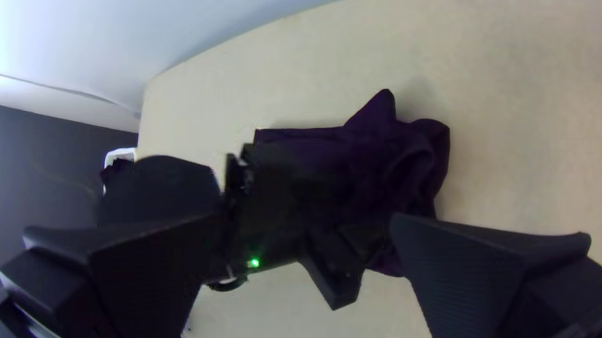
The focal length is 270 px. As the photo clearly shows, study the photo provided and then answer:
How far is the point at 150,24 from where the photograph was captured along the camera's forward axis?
485 mm

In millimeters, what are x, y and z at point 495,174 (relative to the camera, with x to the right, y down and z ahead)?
(233, 10, 262)

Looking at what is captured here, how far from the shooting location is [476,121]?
0.277 metres

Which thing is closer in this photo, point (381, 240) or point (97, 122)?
point (381, 240)

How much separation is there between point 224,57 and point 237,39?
50 millimetres

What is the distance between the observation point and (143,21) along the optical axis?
1.533 feet

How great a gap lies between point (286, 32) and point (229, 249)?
410 millimetres

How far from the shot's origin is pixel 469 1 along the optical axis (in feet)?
0.902

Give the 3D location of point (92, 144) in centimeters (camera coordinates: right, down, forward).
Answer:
(-133.7, -12.9, 132.9)

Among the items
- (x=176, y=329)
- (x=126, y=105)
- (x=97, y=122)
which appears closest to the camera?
(x=176, y=329)

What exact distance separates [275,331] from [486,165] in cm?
42.8

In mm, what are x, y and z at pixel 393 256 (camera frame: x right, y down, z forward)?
(102, 99, 276)

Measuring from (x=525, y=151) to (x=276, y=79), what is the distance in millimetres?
407

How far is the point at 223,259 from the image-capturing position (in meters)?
0.185

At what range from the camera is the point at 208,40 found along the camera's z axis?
58.3 centimetres

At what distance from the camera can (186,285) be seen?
3.02 inches

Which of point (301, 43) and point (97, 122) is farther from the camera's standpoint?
point (97, 122)

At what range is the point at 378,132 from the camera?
0.316 m

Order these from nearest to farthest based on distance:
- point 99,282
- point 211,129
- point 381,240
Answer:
point 99,282 → point 381,240 → point 211,129

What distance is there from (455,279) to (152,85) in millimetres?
900

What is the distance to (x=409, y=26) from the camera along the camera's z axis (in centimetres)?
32.9

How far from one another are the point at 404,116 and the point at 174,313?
336mm

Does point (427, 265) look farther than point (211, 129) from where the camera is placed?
No
